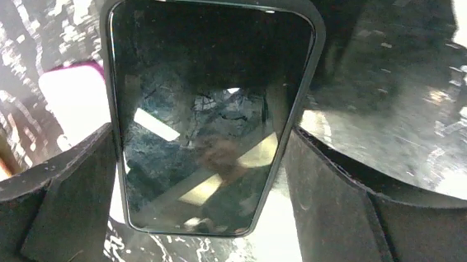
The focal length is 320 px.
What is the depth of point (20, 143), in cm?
32.9
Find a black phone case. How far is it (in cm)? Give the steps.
Location: (212, 92)
Edge pixels: (109, 105), (298, 115)
Apparent span = sqrt((298 - 109)^2 + (115 - 105)^2) = 189 px
True span: about 7.4 cm
Distance = focal length * true span / apparent span = 320 * 7.4 / 189 = 12.5 cm
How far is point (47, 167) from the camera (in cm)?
9.2
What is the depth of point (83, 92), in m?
0.224
